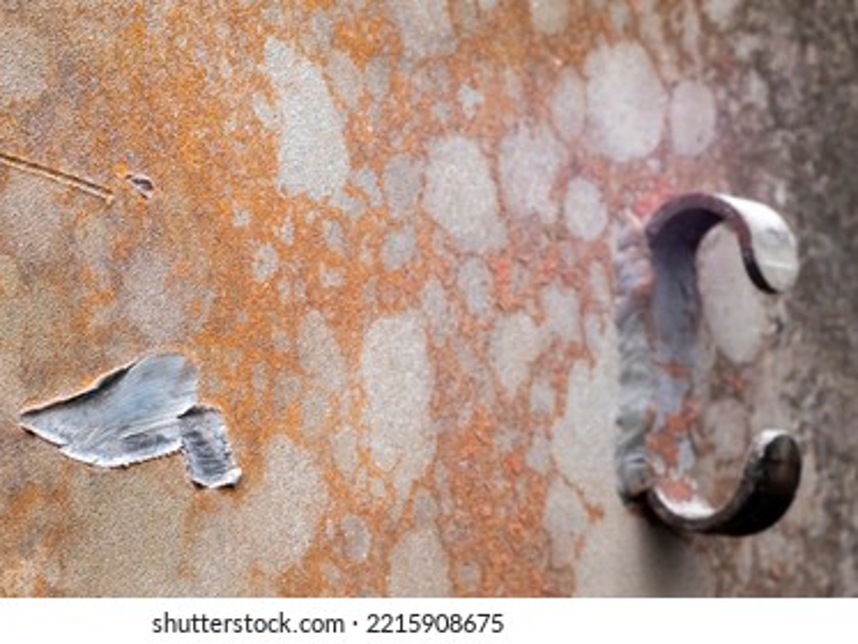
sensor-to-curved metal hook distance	27 in.
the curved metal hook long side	4 in.
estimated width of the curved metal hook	2 in.
